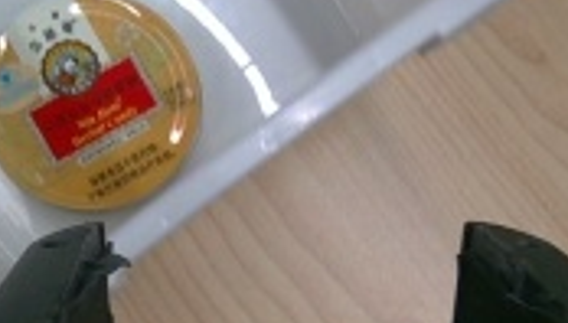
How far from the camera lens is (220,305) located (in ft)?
0.806

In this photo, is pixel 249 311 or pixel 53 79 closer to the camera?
pixel 53 79

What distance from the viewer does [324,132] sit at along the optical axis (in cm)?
25.8

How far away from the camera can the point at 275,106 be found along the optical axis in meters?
0.256

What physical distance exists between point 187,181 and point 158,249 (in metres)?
0.027

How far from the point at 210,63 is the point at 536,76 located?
4.71 inches

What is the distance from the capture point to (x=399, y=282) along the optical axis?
0.840ft

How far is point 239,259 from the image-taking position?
24.9 centimetres

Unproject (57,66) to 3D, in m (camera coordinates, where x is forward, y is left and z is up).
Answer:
(0.223, 0.072, 0.030)

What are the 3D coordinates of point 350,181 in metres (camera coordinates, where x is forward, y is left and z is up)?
(0.258, -0.023, -0.008)

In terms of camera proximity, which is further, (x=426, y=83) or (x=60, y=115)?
(x=426, y=83)

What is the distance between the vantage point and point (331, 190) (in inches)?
10.09

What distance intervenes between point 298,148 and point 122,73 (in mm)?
68

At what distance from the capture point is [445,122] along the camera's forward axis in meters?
0.265

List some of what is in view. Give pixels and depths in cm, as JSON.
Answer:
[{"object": "red label", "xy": [89, 96], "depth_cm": 22.3}]

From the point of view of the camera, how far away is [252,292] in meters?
0.248

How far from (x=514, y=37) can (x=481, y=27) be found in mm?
13
